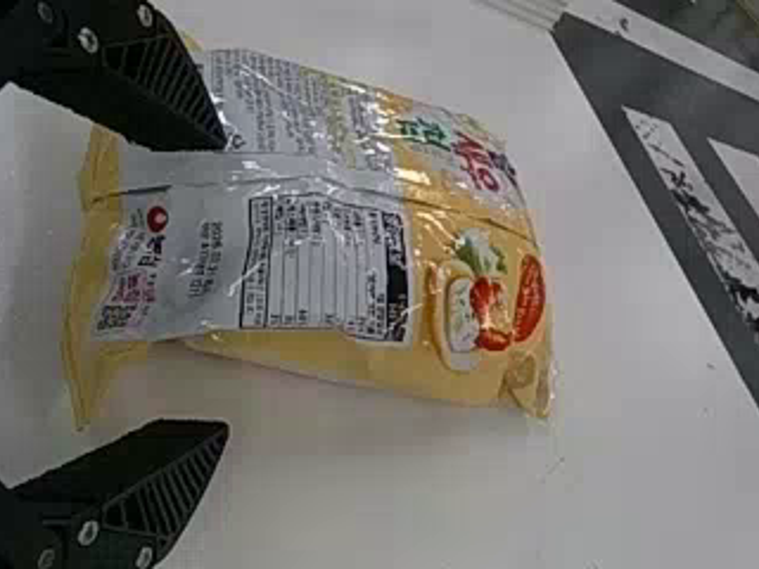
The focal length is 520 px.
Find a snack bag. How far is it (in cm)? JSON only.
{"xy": [321, 252], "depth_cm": 19.1}
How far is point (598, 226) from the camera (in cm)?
42.8
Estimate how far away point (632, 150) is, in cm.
241.5
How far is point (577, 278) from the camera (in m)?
0.375
